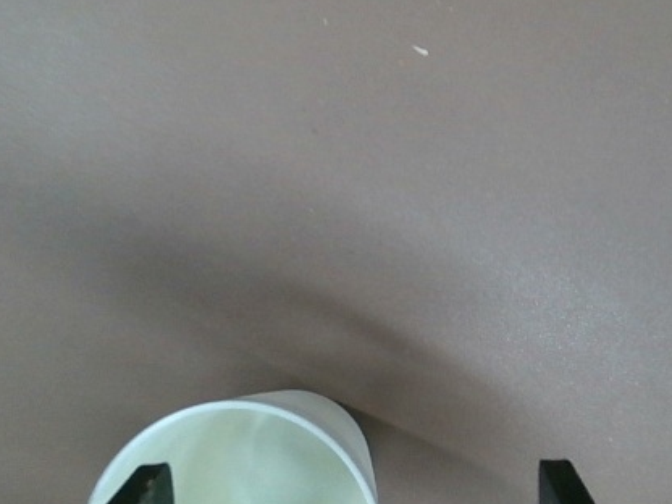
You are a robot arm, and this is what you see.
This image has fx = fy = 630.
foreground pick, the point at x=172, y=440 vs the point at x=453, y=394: the point at x=172, y=440
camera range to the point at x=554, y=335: 22.5 cm
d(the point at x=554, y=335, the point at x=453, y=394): 4.4 cm
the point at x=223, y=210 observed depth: 24.6 cm
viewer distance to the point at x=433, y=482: 22.8 cm
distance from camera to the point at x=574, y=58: 23.0 cm
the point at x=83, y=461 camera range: 24.7 cm
